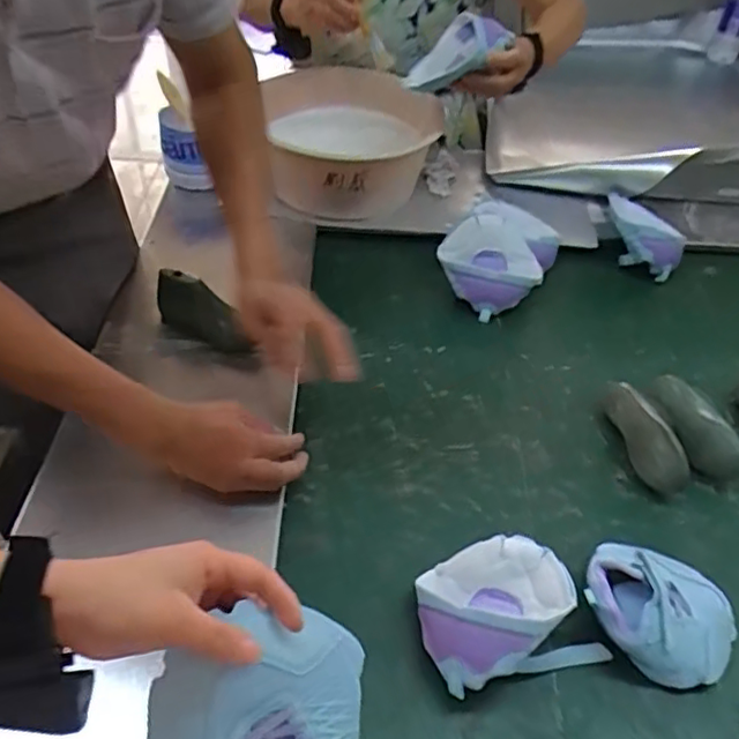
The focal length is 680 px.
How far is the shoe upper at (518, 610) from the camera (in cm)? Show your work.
Edges: (421, 636), (577, 595)
True span ≈ 14.2 cm
Apparent span = √((577 − 421)² + (636 − 595)²) = 161 px
Distance = focal length × true span ÷ apparent span = 680 × 14.2 ÷ 161 = 60.0 cm
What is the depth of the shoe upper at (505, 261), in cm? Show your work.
Edges: (457, 297), (538, 218)
True span ≈ 15.8 cm
Apparent span = √((538 − 457)² + (297 − 218)²) = 113 px
Distance = focal length × true span ÷ apparent span = 680 × 15.8 ÷ 113 = 95.1 cm
